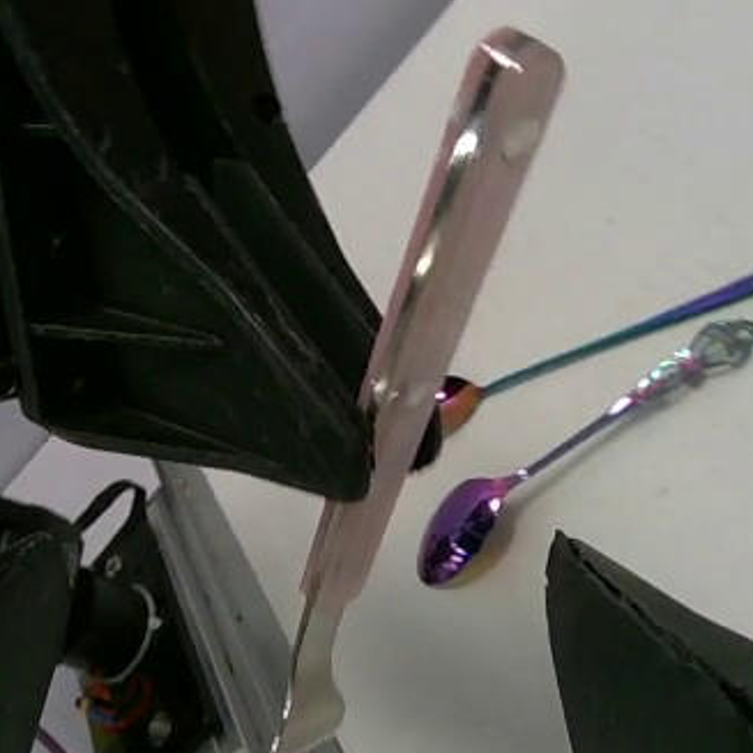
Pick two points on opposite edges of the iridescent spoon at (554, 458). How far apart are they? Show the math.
Actual size: about 19.5 cm
Edges: (417, 561), (740, 320)
Size in the image = sqrt((740 - 417)^2 + (561 - 320)^2) = 403 px
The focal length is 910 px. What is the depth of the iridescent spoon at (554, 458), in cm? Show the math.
Distance from the camera = focal length * actual size / size in the image = 910 * 19.5 / 403 = 44.0 cm
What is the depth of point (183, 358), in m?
0.17
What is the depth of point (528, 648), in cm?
41.6
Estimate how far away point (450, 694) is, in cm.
43.4
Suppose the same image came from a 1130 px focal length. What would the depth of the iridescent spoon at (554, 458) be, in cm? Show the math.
Distance from the camera = focal length * actual size / size in the image = 1130 * 19.5 / 403 = 54.7 cm
